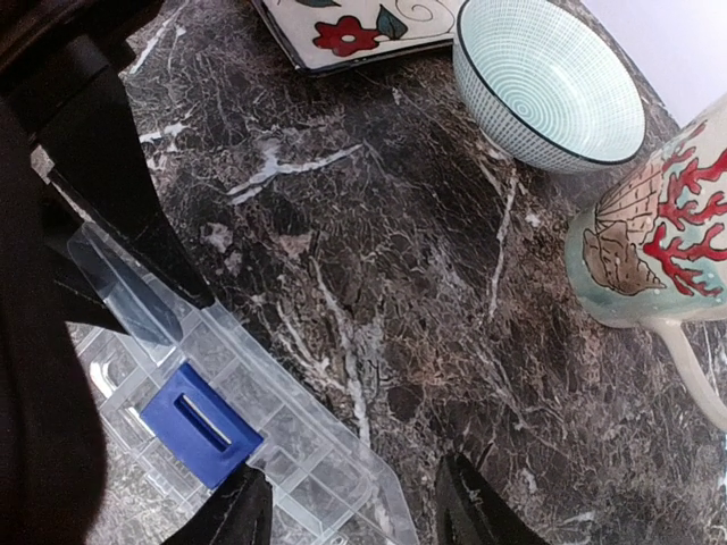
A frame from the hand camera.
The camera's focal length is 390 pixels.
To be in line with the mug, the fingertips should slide 119 millimeters right.
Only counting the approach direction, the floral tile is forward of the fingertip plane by 167 millimeters.
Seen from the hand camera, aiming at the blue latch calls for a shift up.
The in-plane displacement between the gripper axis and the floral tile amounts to 17 millimeters left and 126 millimeters up.
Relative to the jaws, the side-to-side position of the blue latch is 37 millimeters left.
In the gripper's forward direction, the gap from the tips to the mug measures 57 millimeters.
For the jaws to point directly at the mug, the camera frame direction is up.
